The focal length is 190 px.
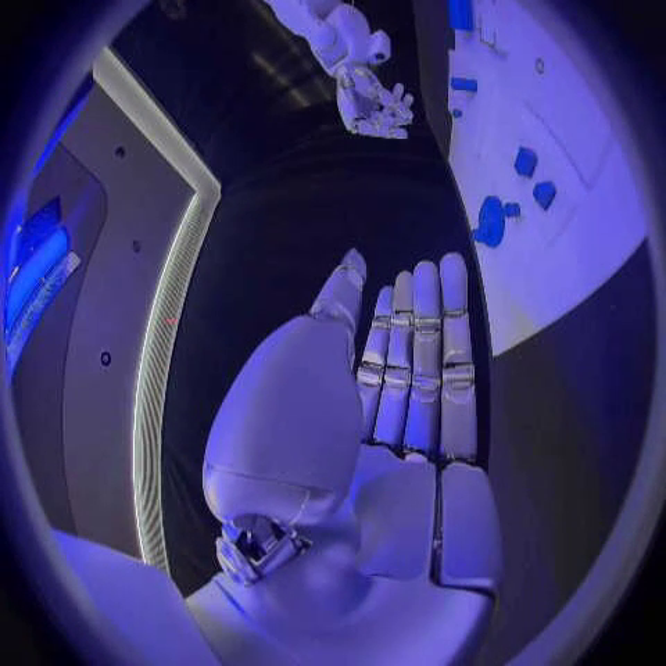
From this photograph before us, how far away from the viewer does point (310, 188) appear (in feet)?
2.814

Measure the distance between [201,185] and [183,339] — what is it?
3.396 feet

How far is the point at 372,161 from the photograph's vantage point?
75.4cm

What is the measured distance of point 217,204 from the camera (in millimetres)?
1280

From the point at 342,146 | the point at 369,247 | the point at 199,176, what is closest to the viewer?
the point at 369,247

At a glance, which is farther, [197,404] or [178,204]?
[178,204]

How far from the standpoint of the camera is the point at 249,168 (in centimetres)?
123.9

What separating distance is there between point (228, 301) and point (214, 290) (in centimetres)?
17.7

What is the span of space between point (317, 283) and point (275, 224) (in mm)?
420

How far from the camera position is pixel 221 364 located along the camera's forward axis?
76.0 centimetres

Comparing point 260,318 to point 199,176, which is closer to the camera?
point 260,318

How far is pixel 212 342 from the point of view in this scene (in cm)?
81.6

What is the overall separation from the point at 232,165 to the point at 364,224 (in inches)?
53.38

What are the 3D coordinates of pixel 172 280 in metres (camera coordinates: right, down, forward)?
(-1.108, -0.282, 0.990)

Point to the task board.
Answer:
(583,265)

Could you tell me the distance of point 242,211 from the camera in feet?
3.449

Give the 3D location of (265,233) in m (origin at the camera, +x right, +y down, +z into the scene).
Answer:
(-0.353, -0.406, 0.879)

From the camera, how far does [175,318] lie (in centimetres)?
100.5
